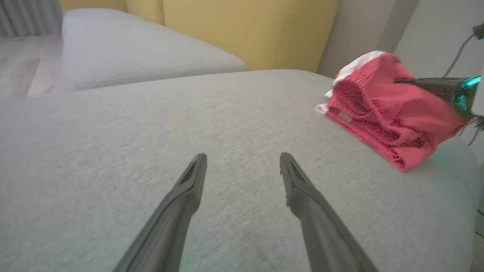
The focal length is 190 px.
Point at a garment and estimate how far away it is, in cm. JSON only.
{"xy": [385, 109], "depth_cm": 22.6}
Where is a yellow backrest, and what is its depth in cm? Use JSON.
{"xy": [249, 30], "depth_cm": 68.1}
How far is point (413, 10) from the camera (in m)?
0.693
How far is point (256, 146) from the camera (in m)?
0.194
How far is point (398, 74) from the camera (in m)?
0.249
